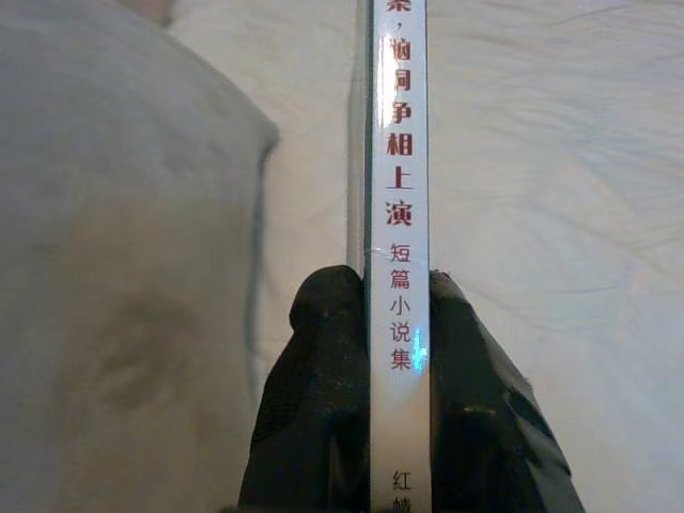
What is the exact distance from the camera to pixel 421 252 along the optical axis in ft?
0.235

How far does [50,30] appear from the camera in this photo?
23.8 cm

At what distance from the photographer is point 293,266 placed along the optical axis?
1.111 ft

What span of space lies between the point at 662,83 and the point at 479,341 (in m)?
0.553

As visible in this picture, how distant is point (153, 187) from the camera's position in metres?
0.214

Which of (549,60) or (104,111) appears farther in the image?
(549,60)

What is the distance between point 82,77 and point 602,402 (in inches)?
13.36

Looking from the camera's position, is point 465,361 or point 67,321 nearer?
point 465,361

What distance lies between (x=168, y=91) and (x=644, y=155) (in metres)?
0.402

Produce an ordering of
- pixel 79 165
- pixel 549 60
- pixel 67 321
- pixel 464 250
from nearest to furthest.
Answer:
pixel 67 321
pixel 79 165
pixel 464 250
pixel 549 60

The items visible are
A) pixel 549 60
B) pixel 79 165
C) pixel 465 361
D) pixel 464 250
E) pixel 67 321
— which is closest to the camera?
pixel 465 361

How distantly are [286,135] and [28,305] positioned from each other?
0.338 m

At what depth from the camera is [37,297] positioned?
0.153 m

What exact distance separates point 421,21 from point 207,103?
25.9 centimetres

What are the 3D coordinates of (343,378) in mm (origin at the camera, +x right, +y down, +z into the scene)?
(0, 17, 62)

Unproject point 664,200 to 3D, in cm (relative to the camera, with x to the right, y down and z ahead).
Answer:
(26.1, -4.9, 35.7)

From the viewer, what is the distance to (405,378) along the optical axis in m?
0.067

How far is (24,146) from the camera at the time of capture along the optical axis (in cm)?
18.1

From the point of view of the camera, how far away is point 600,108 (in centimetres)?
44.9

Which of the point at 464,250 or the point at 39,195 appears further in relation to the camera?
the point at 464,250

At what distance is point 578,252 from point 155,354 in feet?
0.968

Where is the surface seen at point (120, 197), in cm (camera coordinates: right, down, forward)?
(-10.1, -2.8, 19.6)

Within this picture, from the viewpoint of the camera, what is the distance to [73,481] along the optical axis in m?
0.143
